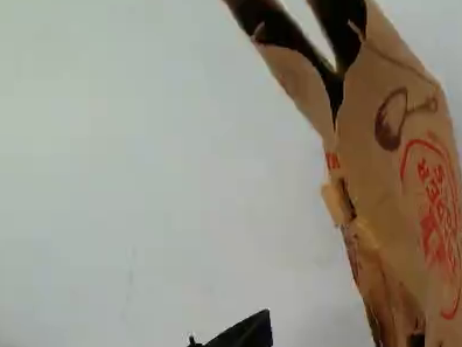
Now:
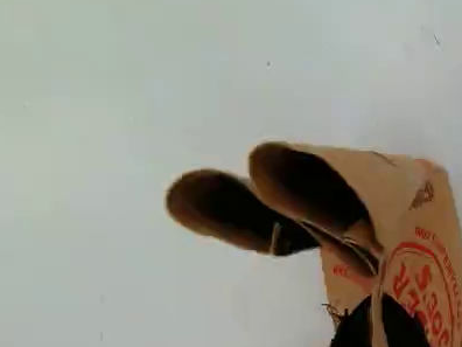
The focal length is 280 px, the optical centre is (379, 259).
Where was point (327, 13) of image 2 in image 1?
out of view
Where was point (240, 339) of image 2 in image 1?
[260, 248]
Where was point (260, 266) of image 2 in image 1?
[276, 180]
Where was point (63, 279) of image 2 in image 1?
[99, 195]
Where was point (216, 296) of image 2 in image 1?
[237, 208]
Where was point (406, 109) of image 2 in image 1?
[407, 24]
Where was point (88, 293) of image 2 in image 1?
[122, 207]
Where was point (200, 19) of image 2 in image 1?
out of view
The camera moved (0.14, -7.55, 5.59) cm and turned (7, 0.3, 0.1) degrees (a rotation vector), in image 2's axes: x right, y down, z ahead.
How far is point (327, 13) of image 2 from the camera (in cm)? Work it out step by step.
Match in image 1: out of view, so can't triangulate
Estimated depth: about 31.0 cm
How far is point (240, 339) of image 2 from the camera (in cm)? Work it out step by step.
Match in image 1: (260, 248)
Lens distortion: small
Without the rotation = (260, 248) rotated by (-7, -0.3, -0.1) degrees = (258, 282)
Parallax in y = 282 - 339 = -57 px
Pixels from centre = 282 - 259 = 23 px
Depth = (focal length * move down - pixels from centre * move ahead) / parallax = (280 * (-7.55) - 23 * 5.59) / (-57) = (-2114 - 128.57) / (-57) = -2242.57 / (-57) = 39.3 cm
